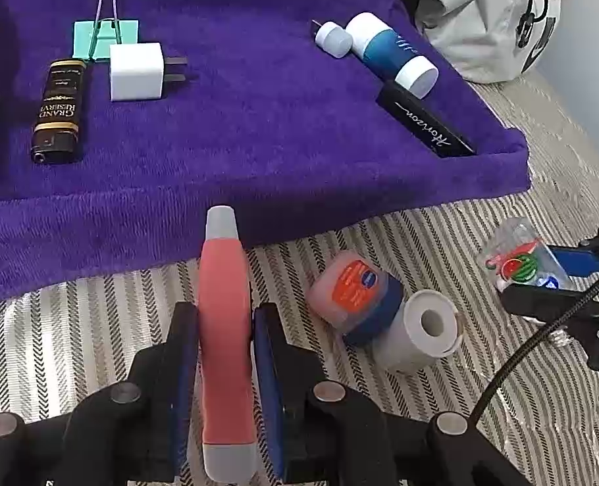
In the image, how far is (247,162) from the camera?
20.3cm

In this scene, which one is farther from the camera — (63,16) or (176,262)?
(63,16)

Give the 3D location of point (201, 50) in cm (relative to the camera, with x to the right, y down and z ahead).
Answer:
(-6.3, -12.9, 24.3)

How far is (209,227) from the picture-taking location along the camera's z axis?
13.4cm

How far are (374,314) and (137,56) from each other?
0.173m

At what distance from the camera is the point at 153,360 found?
0.087 meters

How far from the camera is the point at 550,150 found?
35.8 cm

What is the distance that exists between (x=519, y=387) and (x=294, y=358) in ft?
0.546

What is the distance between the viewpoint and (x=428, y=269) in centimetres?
21.3

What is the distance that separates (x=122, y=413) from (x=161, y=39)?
9.75 inches

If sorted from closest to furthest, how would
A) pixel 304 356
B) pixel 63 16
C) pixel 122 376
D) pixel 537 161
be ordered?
pixel 304 356 < pixel 122 376 < pixel 63 16 < pixel 537 161

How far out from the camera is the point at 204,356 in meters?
0.113

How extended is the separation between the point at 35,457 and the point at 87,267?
9.9 cm

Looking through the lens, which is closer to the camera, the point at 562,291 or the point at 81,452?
the point at 81,452

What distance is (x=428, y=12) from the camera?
32.9 cm

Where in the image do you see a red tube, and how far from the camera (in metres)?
[224,321], 0.118 metres

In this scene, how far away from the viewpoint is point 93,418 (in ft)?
0.209

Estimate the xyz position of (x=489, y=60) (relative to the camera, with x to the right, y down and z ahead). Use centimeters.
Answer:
(19.5, -17.0, 33.8)
